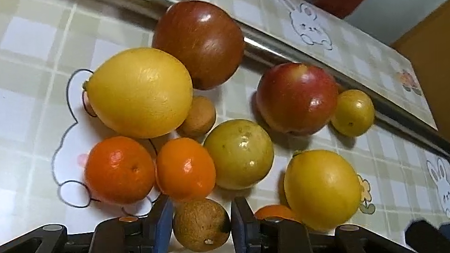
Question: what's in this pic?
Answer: A black gripper at the bottom of the frame facing an assortment of colorful fruits and walnut-like items on a patterned cloth.

Question: Between the small round brown fruit at [201, 225] and the small yellow fruit at [353, 113], how far is it in millimeters?
Answer: 221

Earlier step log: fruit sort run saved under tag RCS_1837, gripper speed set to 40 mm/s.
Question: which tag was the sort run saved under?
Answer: RCS_1837

Question: The small round brown fruit at [201, 225] or the large lemon at [141, 93], which one's closer?
Answer: small round brown fruit

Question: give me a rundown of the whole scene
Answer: A group of round fruits in yellow, orange, red and green, plus a couple of brown walnut-like items, sits on a checked cloth printed with cartoon rabbits. A shiny metal tube runs diagonally behind them. Black gripper fingers come in from the bottom edge, with one brown walnut-like item between them.

Question: I'm about to grab the yellow-green fruit at [239, 154]. How wide is it in millimeters?
Answer: 39

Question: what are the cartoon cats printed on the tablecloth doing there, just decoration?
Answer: They're rabbits, just decoration

